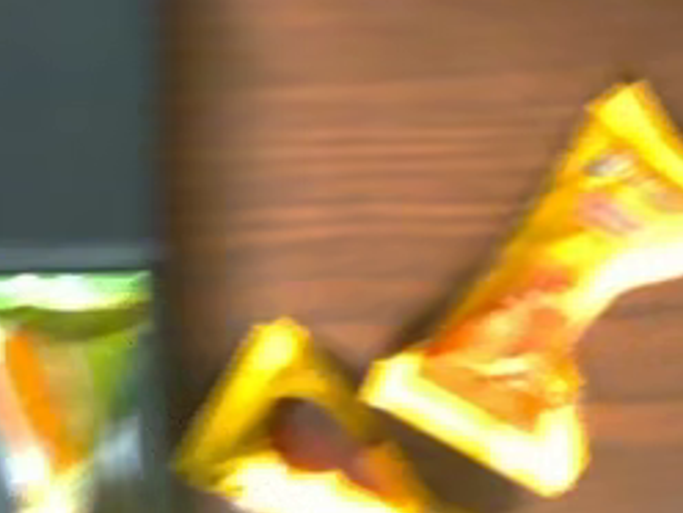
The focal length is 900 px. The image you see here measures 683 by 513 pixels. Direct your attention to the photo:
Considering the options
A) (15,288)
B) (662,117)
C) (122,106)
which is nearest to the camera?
(122,106)

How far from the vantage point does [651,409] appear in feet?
1.003

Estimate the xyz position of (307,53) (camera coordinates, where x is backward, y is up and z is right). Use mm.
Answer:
(-289, 63, -11)

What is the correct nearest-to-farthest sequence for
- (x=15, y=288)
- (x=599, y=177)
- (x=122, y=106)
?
1. (x=122, y=106)
2. (x=15, y=288)
3. (x=599, y=177)

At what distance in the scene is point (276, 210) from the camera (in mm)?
288

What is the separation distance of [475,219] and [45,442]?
0.151 metres

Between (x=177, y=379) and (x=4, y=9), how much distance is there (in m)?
0.120

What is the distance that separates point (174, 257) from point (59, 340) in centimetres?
4.7

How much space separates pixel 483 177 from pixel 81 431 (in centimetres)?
15.0

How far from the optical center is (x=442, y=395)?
27.2 cm

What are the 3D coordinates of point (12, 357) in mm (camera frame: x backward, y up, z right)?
(-255, -29, -96)

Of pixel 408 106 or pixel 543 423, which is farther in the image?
pixel 408 106

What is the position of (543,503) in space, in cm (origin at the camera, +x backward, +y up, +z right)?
(-30.1, -8.4, 6.9)

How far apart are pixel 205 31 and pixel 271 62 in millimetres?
23

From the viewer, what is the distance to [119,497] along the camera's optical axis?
0.242 meters

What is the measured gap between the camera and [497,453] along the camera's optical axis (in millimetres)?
270

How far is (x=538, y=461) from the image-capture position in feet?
0.867

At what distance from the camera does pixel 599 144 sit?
0.289 m

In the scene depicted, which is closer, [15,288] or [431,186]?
[15,288]

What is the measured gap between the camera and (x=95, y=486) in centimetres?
24.2

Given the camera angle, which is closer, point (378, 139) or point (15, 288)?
point (15, 288)

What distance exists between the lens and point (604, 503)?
0.997 ft

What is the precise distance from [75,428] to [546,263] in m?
0.145
